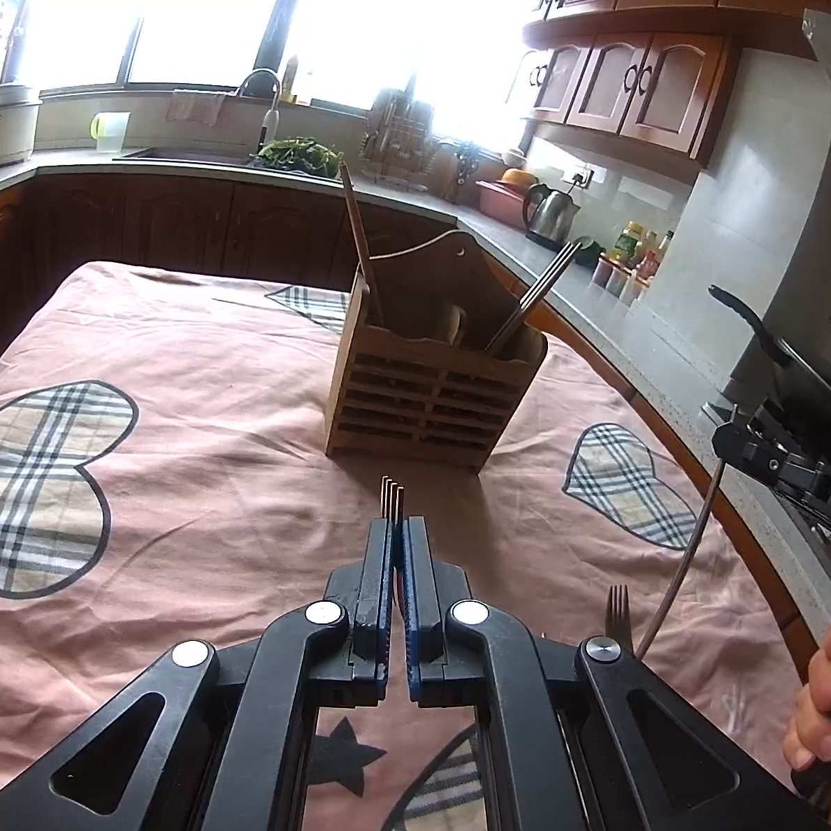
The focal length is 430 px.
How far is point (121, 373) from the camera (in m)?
0.33
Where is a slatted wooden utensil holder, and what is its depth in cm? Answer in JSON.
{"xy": [411, 394], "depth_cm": 31.9}
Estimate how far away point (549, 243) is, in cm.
140.2
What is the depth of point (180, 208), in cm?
107.6
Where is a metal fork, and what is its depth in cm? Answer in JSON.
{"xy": [616, 627], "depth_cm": 27.3}
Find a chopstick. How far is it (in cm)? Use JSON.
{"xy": [539, 290], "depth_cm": 33.7}
